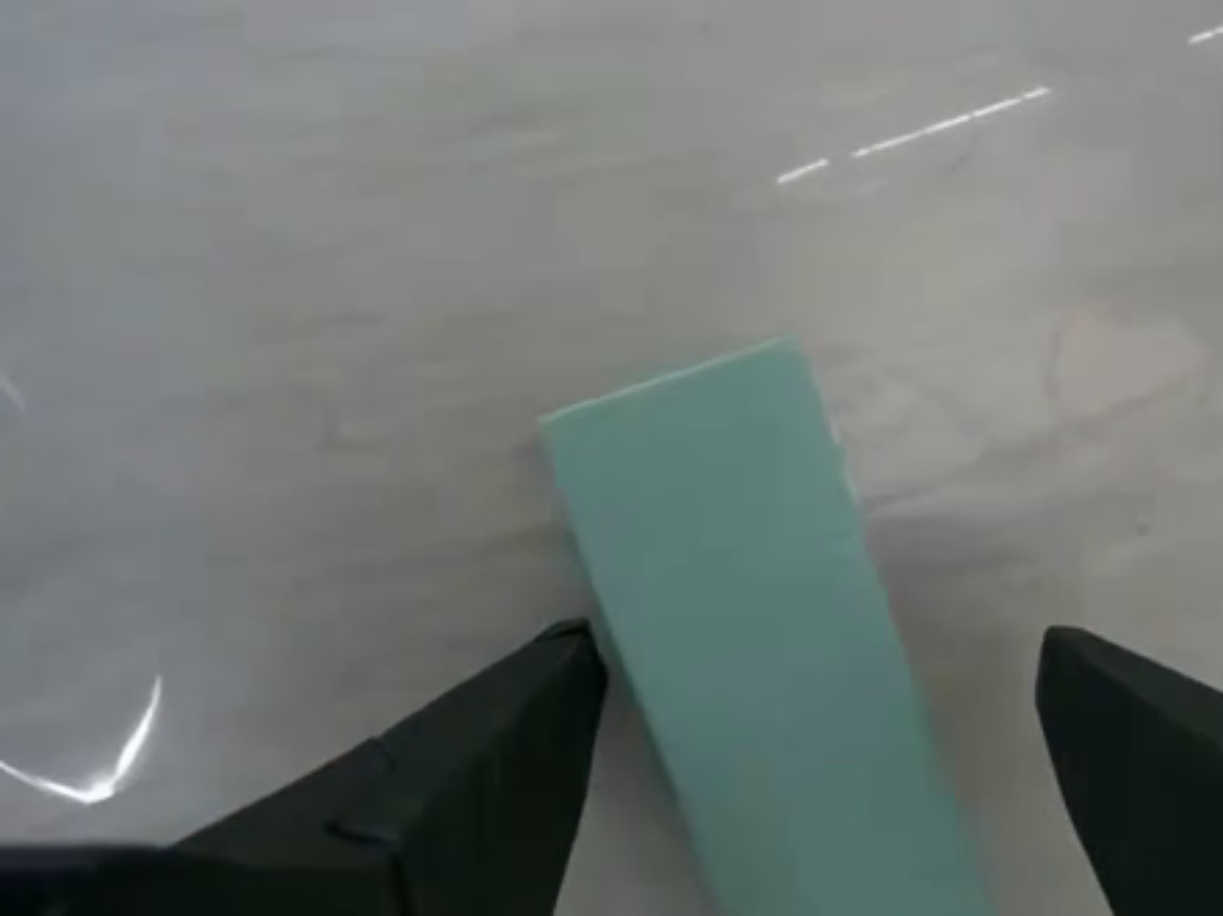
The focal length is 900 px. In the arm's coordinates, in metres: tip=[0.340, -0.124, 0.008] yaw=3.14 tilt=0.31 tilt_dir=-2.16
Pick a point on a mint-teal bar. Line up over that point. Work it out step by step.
Mint-teal bar: pixel (698, 460)
Going straight down, the gripper lands at: (823, 661)
Offset right in the image: about -0.017 m
Offset up in the image: about 0.025 m
Image right, in the arm's axes = (cos(yaw), sin(yaw)) = (cos(3.14), sin(3.14)) = (-1.000, 0.002)
Image up, in the arm's axes = (-sin(yaw), cos(yaw)) = (-0.002, -1.000)
Move = offset right * image right + offset up * image up = -0.017 * (-1.000, 0.002) + 0.025 * (-0.002, -1.000) = (0.017, -0.025) m
Goal = tip + move = (0.340, -0.124) + (0.017, -0.025) = (0.357, -0.149) m
Length of the move = sqrt(0.017^2 + (-0.025)^2) = 0.030 m
Lined up to begin with (within 0.02 m)? 0.030 >= 0.02, so no
